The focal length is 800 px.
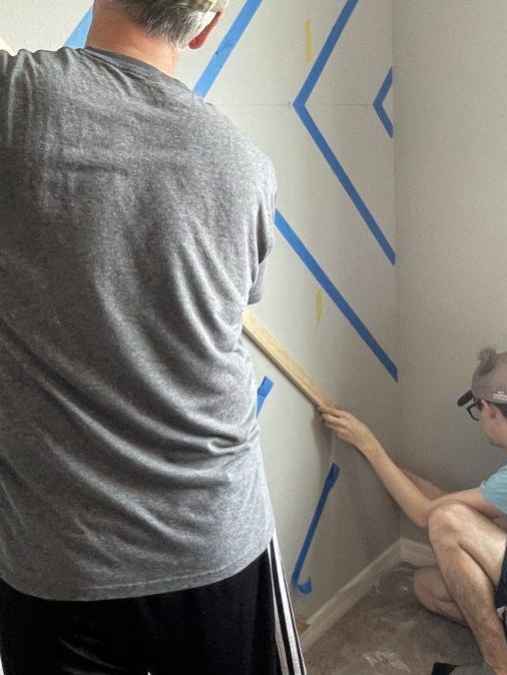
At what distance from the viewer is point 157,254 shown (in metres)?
0.99

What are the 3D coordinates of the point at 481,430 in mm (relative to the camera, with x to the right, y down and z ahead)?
(729, 296, 2572)

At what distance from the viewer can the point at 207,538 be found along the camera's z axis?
1112 millimetres

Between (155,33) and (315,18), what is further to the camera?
(315,18)

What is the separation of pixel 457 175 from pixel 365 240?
13.4 inches

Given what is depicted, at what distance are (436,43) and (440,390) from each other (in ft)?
3.56

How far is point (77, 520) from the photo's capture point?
40.7 inches

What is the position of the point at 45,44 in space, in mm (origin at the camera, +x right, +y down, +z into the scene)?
(-393, -554, 1504)

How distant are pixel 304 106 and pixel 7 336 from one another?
1375 millimetres

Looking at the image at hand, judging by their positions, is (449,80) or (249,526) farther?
(449,80)

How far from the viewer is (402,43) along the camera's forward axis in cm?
243

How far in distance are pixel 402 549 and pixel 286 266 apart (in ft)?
4.05

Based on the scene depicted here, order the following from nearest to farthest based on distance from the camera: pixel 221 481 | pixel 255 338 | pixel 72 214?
pixel 72 214 → pixel 221 481 → pixel 255 338

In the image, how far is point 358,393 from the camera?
254 centimetres

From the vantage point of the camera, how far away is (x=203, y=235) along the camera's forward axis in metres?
1.03

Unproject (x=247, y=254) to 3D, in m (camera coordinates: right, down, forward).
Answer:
(-0.01, -0.12, 1.12)

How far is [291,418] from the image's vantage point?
89.2 inches

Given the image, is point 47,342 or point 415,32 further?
point 415,32

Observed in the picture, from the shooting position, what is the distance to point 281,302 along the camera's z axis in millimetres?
2161

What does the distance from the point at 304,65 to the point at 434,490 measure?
138cm

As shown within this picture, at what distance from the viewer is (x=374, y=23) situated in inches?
93.0

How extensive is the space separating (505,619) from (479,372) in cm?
67

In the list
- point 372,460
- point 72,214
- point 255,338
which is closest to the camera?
point 72,214
